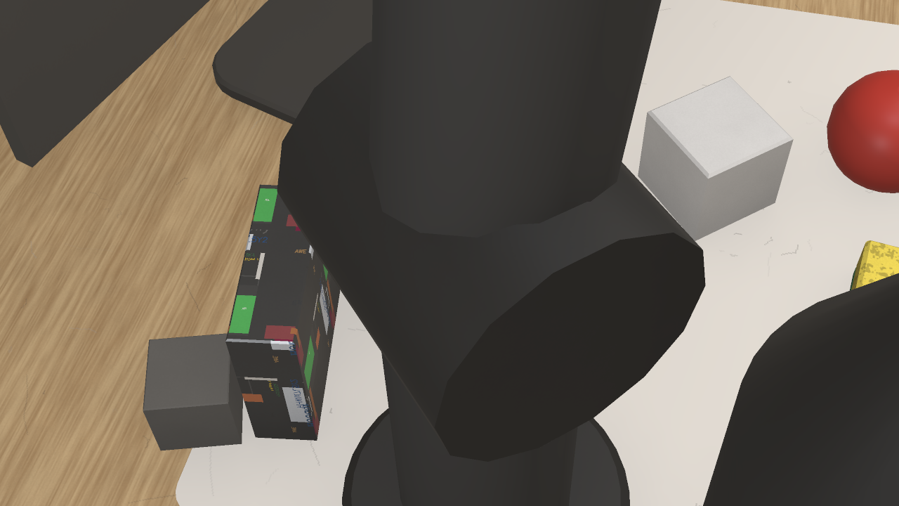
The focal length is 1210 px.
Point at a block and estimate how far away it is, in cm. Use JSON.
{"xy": [713, 157], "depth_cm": 55.8}
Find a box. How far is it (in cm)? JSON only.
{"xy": [281, 325], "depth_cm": 47.2}
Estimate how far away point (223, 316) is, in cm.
57.3
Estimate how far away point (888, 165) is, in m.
0.571
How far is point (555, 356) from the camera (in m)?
0.317
